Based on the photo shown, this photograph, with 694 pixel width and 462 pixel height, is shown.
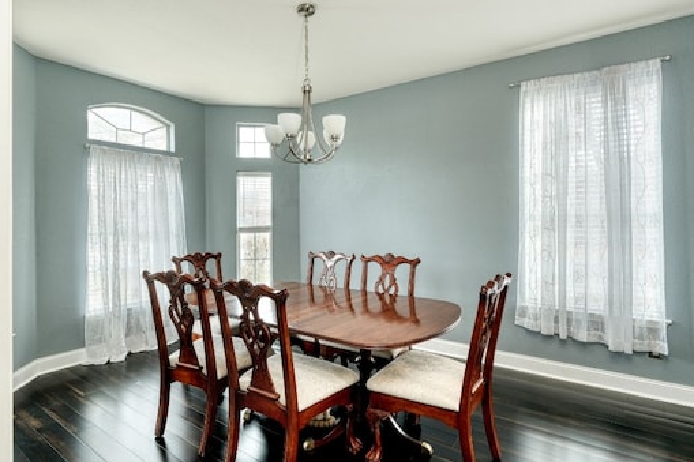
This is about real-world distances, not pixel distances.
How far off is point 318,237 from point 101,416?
290cm

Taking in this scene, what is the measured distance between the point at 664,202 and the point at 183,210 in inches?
169

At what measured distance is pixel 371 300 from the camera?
117 inches

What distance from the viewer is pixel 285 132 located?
8.82 ft

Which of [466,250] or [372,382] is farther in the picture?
[466,250]

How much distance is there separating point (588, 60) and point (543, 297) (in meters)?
1.93

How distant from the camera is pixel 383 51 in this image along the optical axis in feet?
11.2

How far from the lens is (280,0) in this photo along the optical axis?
2.54 metres

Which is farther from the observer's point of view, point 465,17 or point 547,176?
point 547,176

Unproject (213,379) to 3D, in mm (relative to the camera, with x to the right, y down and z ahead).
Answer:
(-745, 820, 2255)

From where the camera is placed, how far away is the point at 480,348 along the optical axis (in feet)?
6.64

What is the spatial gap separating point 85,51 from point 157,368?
276cm

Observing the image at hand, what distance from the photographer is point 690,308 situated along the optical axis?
301 cm

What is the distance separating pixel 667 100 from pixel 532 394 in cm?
234

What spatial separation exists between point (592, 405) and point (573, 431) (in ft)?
1.58

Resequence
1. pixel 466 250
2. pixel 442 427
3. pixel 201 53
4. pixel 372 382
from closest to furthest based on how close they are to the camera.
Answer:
pixel 372 382 → pixel 442 427 → pixel 201 53 → pixel 466 250

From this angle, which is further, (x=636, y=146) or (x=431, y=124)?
(x=431, y=124)

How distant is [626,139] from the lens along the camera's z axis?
3.10 m

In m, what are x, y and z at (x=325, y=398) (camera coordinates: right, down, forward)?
(-0.12, 0.85, 2.11)

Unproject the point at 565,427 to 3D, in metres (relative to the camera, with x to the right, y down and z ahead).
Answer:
(1.36, 1.23, 2.70)

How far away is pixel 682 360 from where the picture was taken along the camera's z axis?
10.0 ft

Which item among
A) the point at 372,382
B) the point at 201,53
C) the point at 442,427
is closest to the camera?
the point at 372,382

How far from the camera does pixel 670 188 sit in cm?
303
